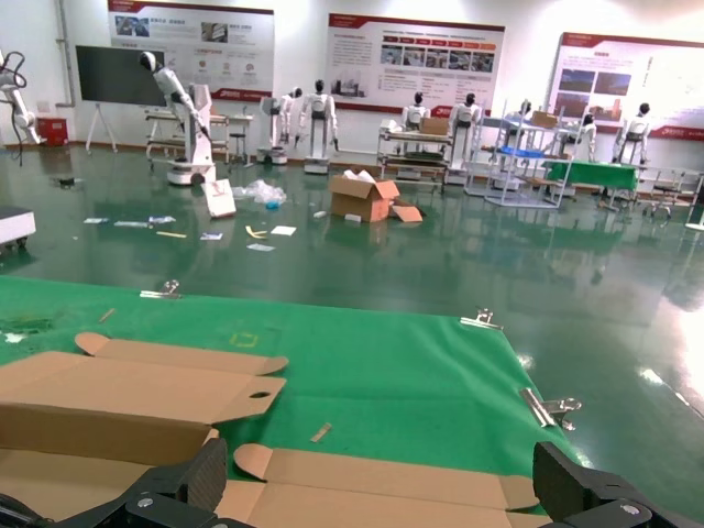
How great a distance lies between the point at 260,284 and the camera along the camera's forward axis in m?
2.907

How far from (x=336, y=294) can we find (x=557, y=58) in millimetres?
5379

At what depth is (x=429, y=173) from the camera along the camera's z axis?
6.840 meters

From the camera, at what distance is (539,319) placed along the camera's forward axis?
276.6 centimetres

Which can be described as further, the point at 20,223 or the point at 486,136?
the point at 486,136

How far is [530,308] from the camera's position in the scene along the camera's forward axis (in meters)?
2.920

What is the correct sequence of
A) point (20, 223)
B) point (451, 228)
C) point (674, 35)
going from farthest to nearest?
1. point (674, 35)
2. point (451, 228)
3. point (20, 223)

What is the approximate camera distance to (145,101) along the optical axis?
6508 millimetres

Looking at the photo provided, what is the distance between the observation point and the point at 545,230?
4652 mm

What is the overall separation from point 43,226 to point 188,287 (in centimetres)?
173.9

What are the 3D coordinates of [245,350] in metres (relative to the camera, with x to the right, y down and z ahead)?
(-0.163, 0.125, 0.646)

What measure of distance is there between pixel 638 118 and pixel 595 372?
5317mm

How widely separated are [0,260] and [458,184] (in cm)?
555.9

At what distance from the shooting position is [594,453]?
1.659m

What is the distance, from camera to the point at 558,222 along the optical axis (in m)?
4.967

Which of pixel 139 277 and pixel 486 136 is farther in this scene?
pixel 486 136

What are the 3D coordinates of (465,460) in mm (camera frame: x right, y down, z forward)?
(121, 210, 465)

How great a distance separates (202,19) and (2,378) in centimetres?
748.9

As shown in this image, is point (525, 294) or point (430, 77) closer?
point (525, 294)

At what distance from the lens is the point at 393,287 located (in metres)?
3.081

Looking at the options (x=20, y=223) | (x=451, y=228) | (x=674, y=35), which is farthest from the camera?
(x=674, y=35)

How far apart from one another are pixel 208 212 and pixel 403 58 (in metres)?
4.013

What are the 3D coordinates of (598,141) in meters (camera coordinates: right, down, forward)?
(3.572, -1.835, 6.238)
